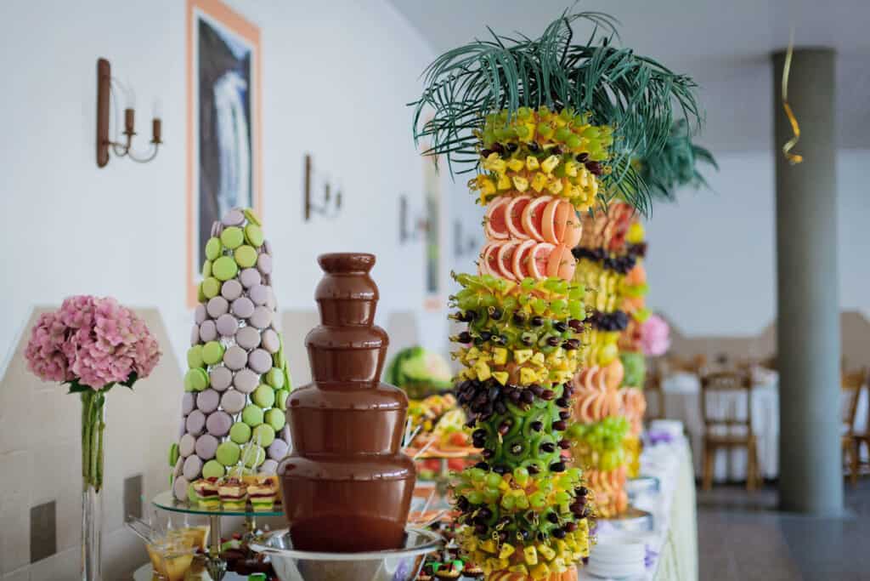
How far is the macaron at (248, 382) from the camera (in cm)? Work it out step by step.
Endpoints: (233, 381), (259, 381)
Actual span ≈ 5.7 cm
Span in the image = 259 - 233 = 26 px
Focal length ≈ 980 px
Depth = focal length · actual span / span in the image = 980 · 5.7 / 26 = 214.8 cm
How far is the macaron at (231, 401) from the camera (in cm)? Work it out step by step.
Endpoints: (220, 401), (246, 401)
Actual span ≈ 5.5 cm
Span in the image = 246 - 220 = 26 px
Depth = focal length · actual span / span in the image = 980 · 5.5 / 26 = 207.3 cm
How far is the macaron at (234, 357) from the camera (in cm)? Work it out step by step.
Endpoints: (235, 344), (235, 370)
Actual span ≈ 5.6 cm
Span in the image = 370 - 344 = 26 px
Depth = focal length · actual span / span in the image = 980 · 5.6 / 26 = 211.1 cm
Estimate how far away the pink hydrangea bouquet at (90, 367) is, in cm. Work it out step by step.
Endpoints: (151, 331), (83, 484)
Actual span ≈ 32.2 cm
Span in the image = √((151 - 83)² + (484 - 331)²) = 167 px
Depth = focal length · actual span / span in the image = 980 · 32.2 / 167 = 189.0 cm
